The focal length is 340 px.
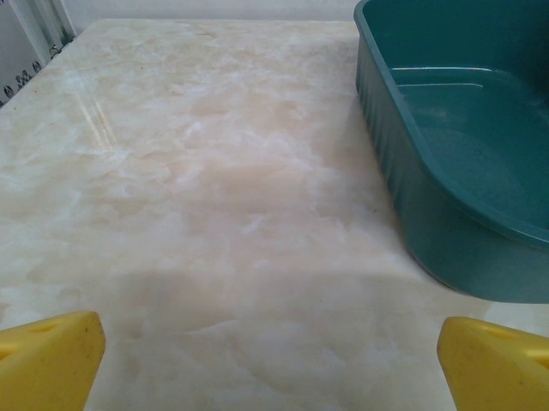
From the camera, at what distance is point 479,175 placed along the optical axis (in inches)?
8.52

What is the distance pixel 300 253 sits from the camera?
184mm

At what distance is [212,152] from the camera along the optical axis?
9.47 inches

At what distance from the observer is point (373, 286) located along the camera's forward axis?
170 millimetres

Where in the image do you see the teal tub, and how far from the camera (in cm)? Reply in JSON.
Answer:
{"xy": [463, 145], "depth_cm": 23.4}

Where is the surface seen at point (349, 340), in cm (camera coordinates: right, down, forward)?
(3.7, 6.0, 15.3)

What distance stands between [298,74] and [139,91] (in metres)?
0.145

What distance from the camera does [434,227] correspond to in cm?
14.8

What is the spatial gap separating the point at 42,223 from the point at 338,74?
0.863 feet

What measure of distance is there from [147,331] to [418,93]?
0.268 meters

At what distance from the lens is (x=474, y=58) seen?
0.940 feet

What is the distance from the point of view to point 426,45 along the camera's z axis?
0.925 ft

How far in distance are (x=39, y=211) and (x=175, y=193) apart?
3.31 inches

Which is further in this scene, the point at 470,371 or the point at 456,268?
the point at 456,268

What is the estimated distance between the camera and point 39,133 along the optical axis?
0.262 meters

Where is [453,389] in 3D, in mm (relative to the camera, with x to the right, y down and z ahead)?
(49, 48, 88)

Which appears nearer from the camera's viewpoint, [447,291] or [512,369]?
[512,369]

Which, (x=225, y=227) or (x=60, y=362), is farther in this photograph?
(x=225, y=227)
